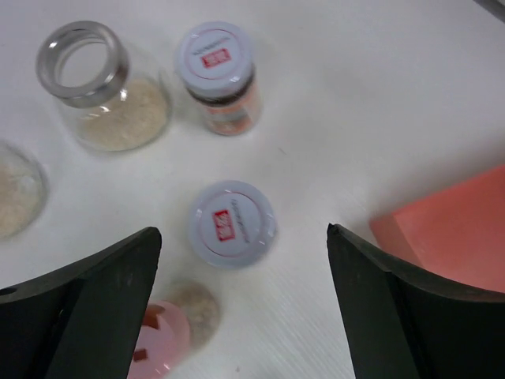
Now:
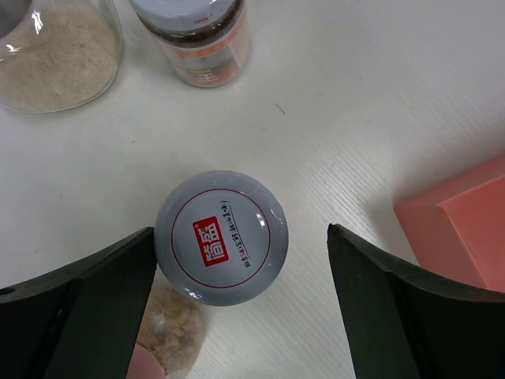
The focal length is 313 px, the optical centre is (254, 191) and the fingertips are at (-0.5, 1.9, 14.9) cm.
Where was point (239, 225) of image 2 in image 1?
[243, 215]
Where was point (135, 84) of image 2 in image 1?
[177, 132]
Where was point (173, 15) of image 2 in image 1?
[208, 87]
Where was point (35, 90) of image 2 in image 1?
[110, 136]
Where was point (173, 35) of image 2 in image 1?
[207, 100]
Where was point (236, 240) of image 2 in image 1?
[240, 225]
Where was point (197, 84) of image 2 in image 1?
[221, 132]
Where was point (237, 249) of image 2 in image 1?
[240, 231]
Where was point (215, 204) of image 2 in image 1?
[228, 202]
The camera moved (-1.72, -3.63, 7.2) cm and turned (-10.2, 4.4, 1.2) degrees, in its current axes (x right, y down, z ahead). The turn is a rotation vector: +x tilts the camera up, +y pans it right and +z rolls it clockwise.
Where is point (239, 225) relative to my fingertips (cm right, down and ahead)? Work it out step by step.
In image 1: (243, 215)
Lens distortion: small
With the camera's turn undone = (243, 215) rotated by (10.2, -4.4, -1.2) degrees = (219, 160)
Parallax in y = 160 - 225 = -65 px
Pixels from centre = 160 - 191 = -31 px
Depth = (focal length * move down - pixels from centre * move ahead) / parallax = (313 * (-3.63) - (-31) * 7.2) / (-65) = (-1136.19 - (-223.2)) / (-65) = -912.99 / (-65) = 14.0 cm
Right of the camera = (x - centre x) * depth / focal length = (239 - 254) * 14.0 / 313 = -0.7 cm
Down from the camera = (y - centre y) * depth / focal length = (225 - 191) * 14.0 / 313 = 1.5 cm
From the fingertips = (right, down, depth) - fingertips = (-0.7, 1.5, 14.0) - (-0.5, 1.9, 14.9) = (-0.2, -0.4, -0.9) cm
Between the fingers? yes
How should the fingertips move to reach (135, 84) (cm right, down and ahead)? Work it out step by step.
In image 1: (177, 132)
Lens distortion: small, but the shift is too small to rely on once the turn is undone
Depth ~ 23.6 cm
Right of the camera = (x - centre x) * depth / focal length = (135 - 254) * 23.6 / 313 = -9.0 cm
Down from the camera = (y - centre y) * depth / focal length = (84 - 191) * 23.6 / 313 = -8.1 cm
From the fingertips = (right, down, depth) - fingertips = (-9.0, -8.1, 23.6) - (-0.5, 1.9, 14.9) = (-8.5, -10.0, 8.7) cm
Between the fingers? no
